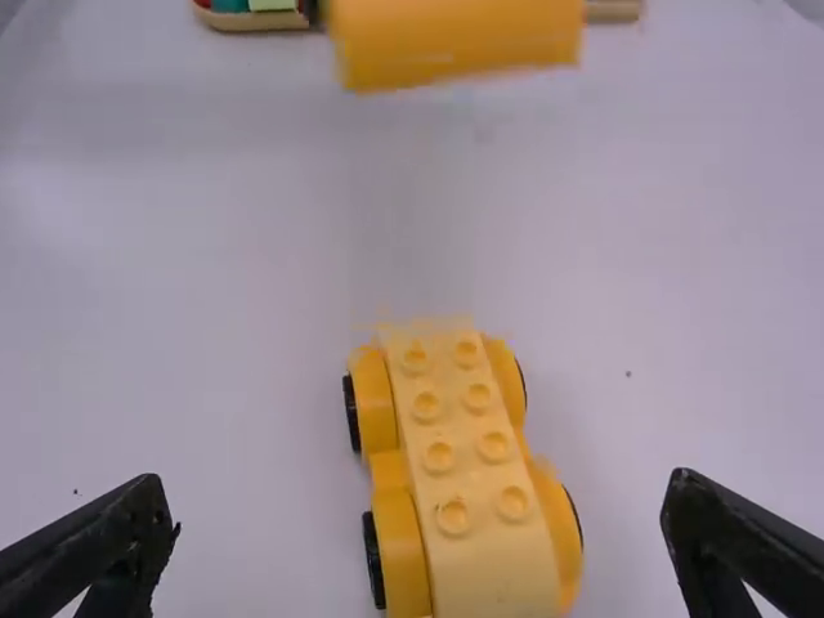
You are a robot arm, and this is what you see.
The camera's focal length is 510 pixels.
[request] How far must the arm move sideways so the gripper is aligned with the yellow assembly at x=473, y=528 in cm?
[reply] It comes to 1.4 cm to the right.
[request] How far does the arm still need to advance before the fingertips are even with the yellow assembly at x=473, y=528 in cm?
[reply] Approx. 2.2 cm.
[request] In the camera's picture, would you move the gripper up or down to point at the yellow assembly at x=473, y=528?
[reply] It has to go down to point at the yellow assembly at x=473, y=528.
